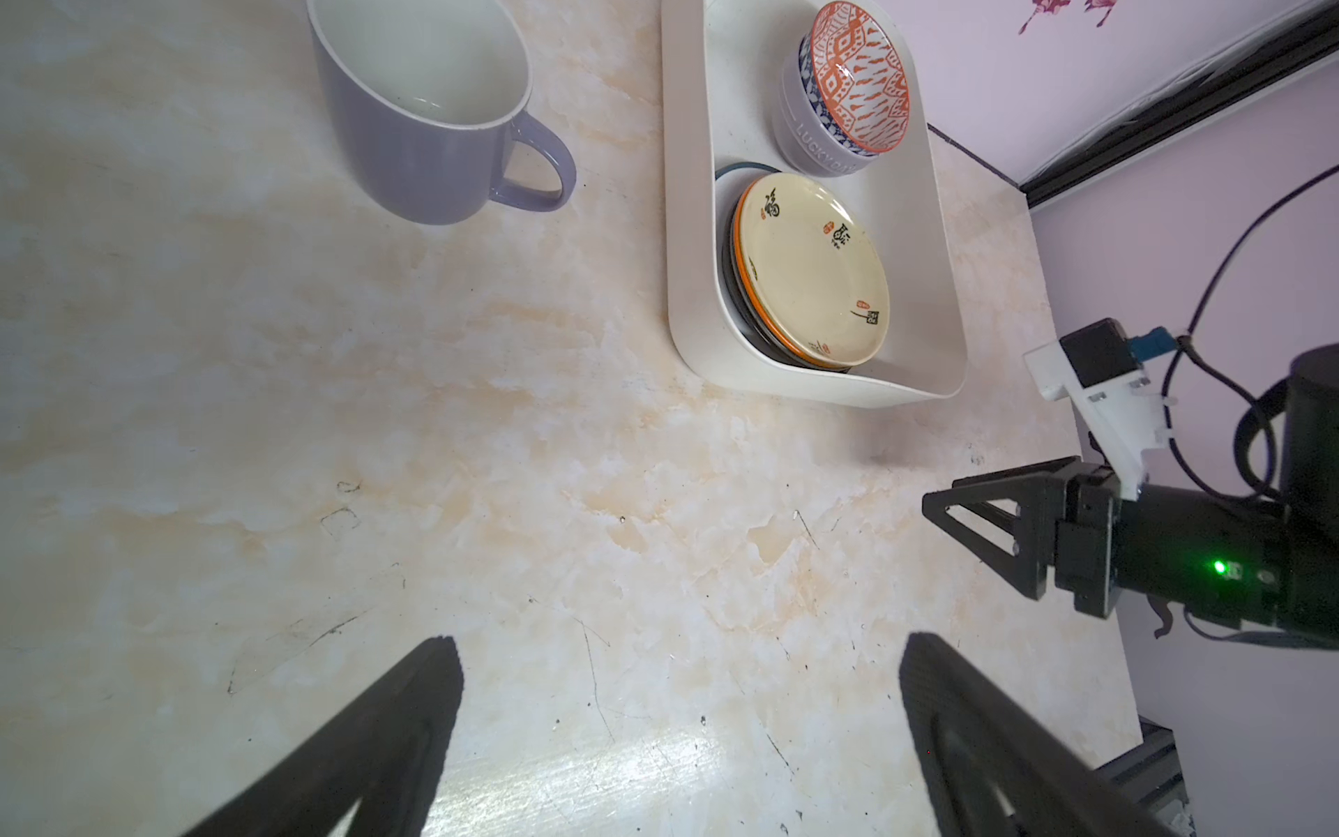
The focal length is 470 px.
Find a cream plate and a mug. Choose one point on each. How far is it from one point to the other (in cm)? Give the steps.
Cream plate: pixel (811, 268), depth ≈ 38.6 cm
Mug: pixel (420, 65), depth ≈ 25.7 cm
Offset across the image ≈ 26.2 cm
Depth offset = 38.6 − 25.7 = 12.9 cm
Distance = √(offset across the image² + depth offset²) = √(26.2² + 12.9²) = 29.2 cm
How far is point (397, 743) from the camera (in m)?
0.076
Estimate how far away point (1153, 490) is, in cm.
26.7
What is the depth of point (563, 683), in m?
0.253
